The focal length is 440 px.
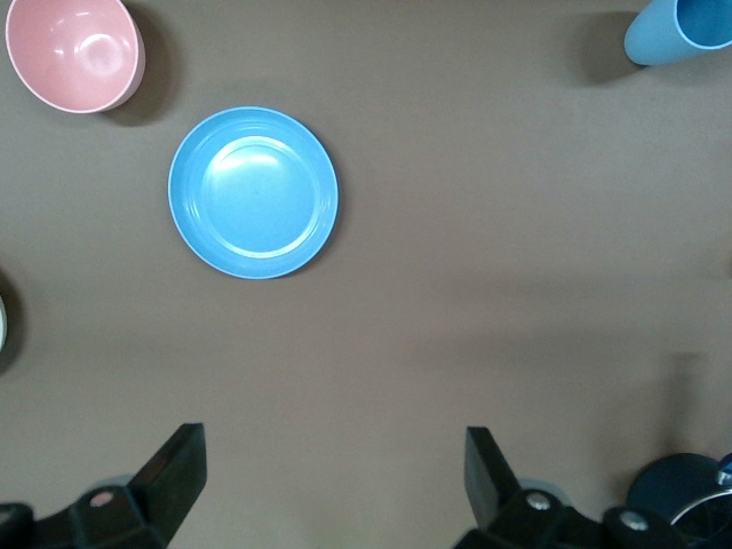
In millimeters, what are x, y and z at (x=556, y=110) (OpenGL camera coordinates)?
(220, 195, -516)

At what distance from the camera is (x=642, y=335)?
570mm

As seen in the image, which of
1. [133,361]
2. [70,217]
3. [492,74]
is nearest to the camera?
[492,74]

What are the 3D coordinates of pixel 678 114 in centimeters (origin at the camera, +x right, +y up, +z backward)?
(36.5, 19.0, -51.7)

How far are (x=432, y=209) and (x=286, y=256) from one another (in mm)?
187

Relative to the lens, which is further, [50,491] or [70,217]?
[50,491]

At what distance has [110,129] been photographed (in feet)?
1.714

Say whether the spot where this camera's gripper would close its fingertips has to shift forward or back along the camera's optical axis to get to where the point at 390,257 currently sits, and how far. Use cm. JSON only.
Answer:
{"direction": "forward", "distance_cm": 38.7}

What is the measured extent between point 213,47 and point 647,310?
62.1cm

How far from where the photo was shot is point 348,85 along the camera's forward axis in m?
0.512

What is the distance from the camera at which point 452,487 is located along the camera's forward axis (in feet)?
2.017

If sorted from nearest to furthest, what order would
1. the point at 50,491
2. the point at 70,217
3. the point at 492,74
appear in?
the point at 492,74 < the point at 70,217 < the point at 50,491

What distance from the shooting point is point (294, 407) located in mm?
591

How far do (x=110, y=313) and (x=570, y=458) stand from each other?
2.114 feet

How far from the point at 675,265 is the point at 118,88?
2.301 ft

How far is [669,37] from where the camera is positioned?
0.431 m

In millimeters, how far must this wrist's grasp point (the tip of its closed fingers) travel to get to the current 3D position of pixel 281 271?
392

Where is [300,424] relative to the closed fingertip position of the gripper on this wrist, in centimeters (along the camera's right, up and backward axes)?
(-8.2, -14.1, -43.2)

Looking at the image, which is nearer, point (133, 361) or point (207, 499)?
point (133, 361)

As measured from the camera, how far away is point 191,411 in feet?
1.947

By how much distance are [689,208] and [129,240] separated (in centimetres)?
69.2

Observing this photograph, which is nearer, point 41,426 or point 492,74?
point 492,74

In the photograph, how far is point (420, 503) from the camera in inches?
24.41

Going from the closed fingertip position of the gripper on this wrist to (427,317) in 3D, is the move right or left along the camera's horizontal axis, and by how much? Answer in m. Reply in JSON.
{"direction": "right", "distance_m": 0.085}

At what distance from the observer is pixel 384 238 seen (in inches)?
21.50

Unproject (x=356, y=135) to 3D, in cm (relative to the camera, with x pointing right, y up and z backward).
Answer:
(-1.5, 16.6, -52.3)

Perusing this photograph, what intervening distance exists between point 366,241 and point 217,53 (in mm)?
277
